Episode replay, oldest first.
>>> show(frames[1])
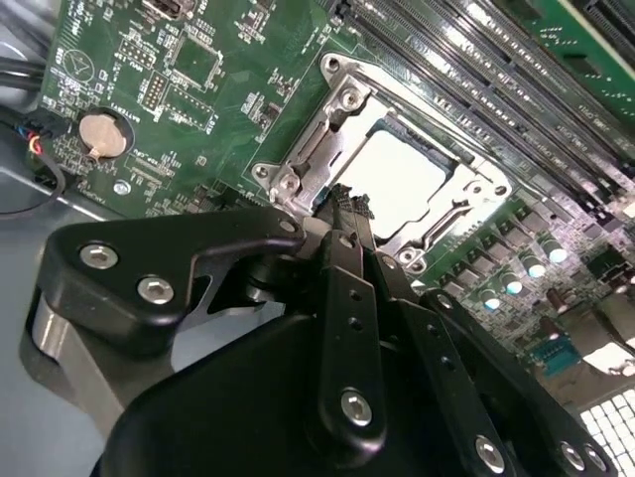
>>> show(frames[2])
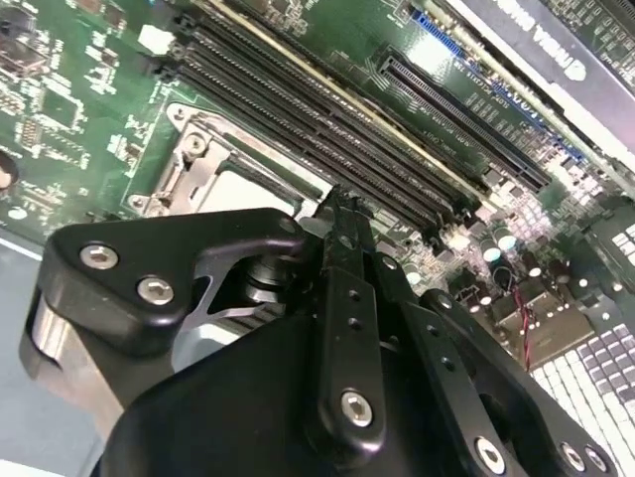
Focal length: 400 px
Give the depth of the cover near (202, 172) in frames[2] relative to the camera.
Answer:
I'd say 7.0 inches.
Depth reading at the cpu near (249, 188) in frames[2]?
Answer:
Looks like 7.1 inches.
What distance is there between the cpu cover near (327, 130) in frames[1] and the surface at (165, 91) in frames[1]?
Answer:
Roughly 2.7 inches.
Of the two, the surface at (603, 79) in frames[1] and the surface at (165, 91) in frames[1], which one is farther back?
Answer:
The surface at (165, 91) in frames[1] is further away.
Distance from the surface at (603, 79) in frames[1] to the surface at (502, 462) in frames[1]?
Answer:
About 5.2 inches.
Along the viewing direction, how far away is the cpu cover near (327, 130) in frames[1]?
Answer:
The depth is 6.4 inches.
